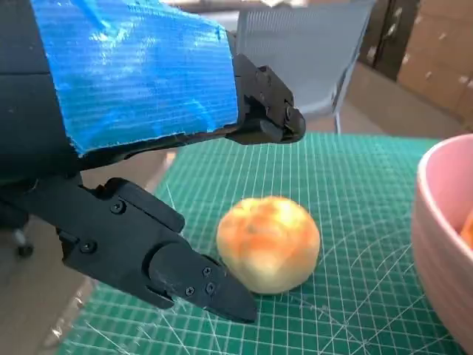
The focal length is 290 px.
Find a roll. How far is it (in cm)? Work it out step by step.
Location: (270, 242)
Opposite edges: (238, 203), (302, 282)
Size in pixels = sqrt((302 - 238)^2 + (282 - 203)^2) = 102 px
Real size: about 7.3 cm
Distance from the camera = focal length * real size / size in pixels = 290 * 7.3 / 102 = 20.8 cm
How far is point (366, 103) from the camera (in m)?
2.208
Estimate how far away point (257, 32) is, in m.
0.773
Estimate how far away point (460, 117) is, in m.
1.886
